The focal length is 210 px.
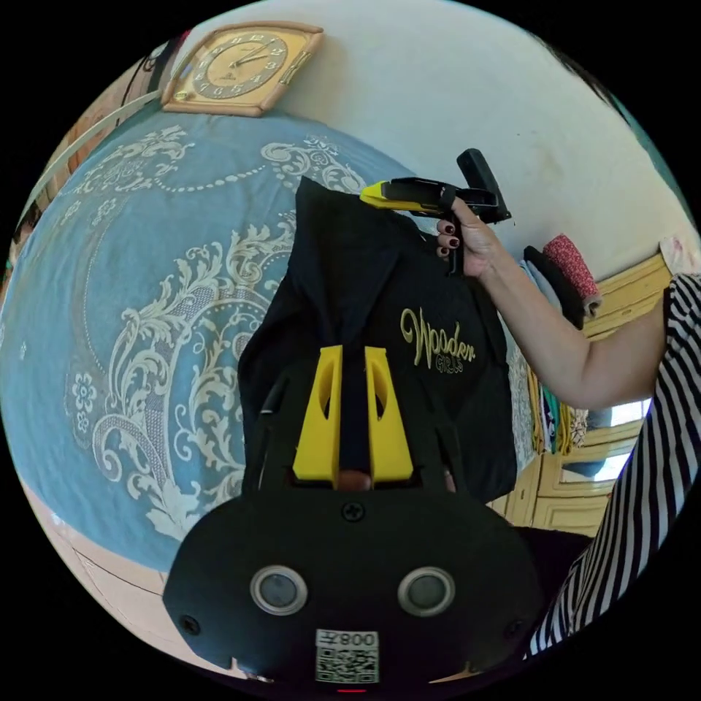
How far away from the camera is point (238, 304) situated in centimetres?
20.4

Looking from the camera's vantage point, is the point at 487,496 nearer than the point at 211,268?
No

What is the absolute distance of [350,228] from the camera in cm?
31.1

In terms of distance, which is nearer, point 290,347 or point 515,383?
point 290,347

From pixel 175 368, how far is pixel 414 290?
378mm

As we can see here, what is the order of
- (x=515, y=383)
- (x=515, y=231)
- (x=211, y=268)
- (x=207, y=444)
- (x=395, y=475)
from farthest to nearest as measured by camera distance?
(x=515, y=231), (x=515, y=383), (x=211, y=268), (x=207, y=444), (x=395, y=475)

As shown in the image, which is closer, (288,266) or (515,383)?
(288,266)

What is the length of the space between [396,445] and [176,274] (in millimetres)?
272

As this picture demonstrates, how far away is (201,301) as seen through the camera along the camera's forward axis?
0.18m

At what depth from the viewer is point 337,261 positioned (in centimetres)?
28.3

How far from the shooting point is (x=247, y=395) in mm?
186

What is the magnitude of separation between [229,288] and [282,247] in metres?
0.10

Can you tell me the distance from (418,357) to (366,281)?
14.7 cm

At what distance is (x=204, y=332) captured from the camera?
176mm

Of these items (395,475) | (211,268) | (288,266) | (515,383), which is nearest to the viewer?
(395,475)

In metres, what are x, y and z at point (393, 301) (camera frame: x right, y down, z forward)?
(0.069, -0.089, 0.325)

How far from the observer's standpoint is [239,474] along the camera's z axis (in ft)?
0.54

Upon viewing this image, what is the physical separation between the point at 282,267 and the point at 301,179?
20.4 cm

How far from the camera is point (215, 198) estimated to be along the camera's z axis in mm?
208

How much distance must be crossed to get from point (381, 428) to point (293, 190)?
1.305ft

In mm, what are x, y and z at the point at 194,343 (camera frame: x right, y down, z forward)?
(-158, -13, 169)

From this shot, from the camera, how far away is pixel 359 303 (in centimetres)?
28.5

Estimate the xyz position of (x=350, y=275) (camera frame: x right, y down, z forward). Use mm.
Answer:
(-2, -120, 291)
